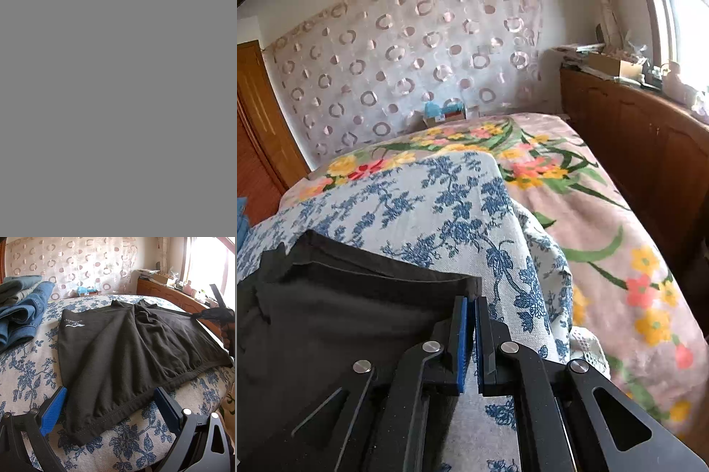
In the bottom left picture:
Depth of the blue-flowered cloth at (22,378) from the viewer?
(A) 16 centimeters
(B) 8 centimeters
(C) 11 centimeters
C
Which has the larger distance to the camera, the spot at (56,320) or the spot at (56,386)?
(A) the spot at (56,386)
(B) the spot at (56,320)
B
Let me know the depth of the spot at (175,408).
(A) 7 centimeters
(B) 10 centimeters
A
Is the spot at (164,407) or the spot at (76,351) the nearer one?
(A) the spot at (164,407)
(B) the spot at (76,351)
A
Based on this photo, what's the distance between the spot at (56,320) and the blue-flowered cloth at (22,378)?
(A) 3 centimeters
(B) 9 centimeters
(C) 16 centimeters
(D) 5 centimeters
C
What's the depth of the spot at (140,375) in this frame?
(A) 52 centimeters
(B) 12 centimeters
(C) 25 centimeters
(D) 107 centimeters
B
How far apart, point to point, are the spot at (140,375) and the spot at (164,407)? Roughly is fine.
5 centimeters
